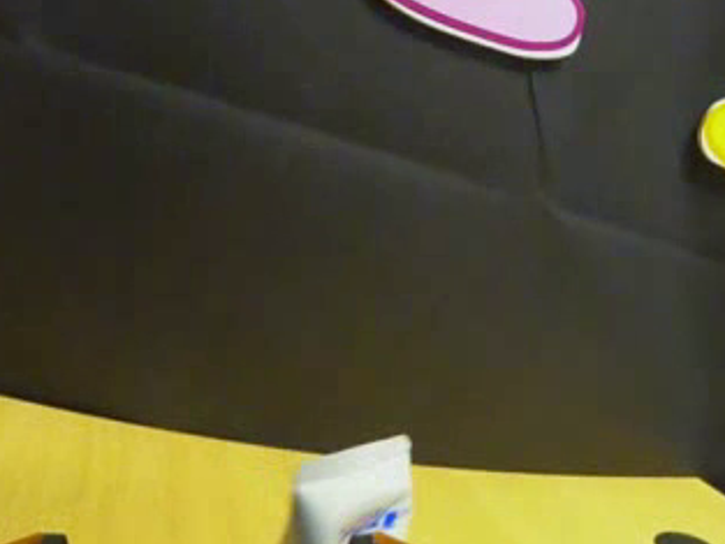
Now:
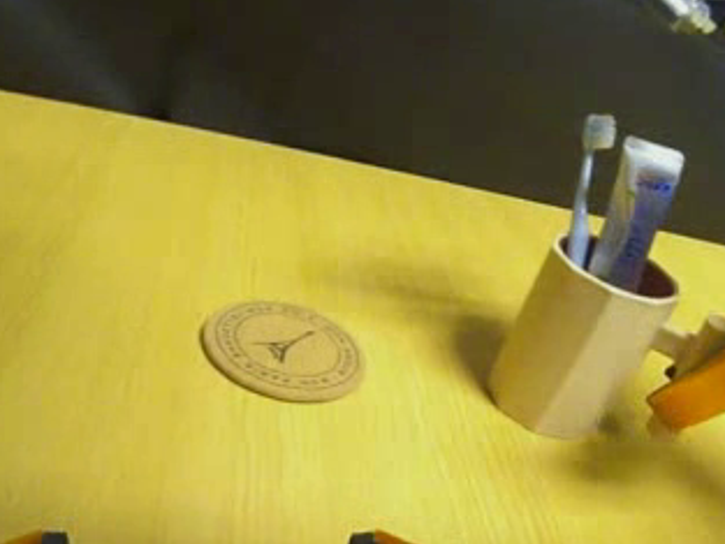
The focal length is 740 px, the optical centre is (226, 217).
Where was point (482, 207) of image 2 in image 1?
[235, 469]
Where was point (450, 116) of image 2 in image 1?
[180, 346]
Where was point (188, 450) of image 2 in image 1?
out of view
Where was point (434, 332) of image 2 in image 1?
out of view
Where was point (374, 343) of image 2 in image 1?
out of view
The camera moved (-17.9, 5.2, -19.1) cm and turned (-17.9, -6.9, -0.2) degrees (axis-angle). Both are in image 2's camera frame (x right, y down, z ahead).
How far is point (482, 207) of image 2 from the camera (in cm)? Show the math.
Match in image 1: (235, 469)
Lens distortion: too large to triangulate
Depth by eye ≈ 68.4 cm
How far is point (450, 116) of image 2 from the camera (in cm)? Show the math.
Match in image 1: (180, 346)
Lens distortion: too large to triangulate
Depth by eye ≈ 65.6 cm
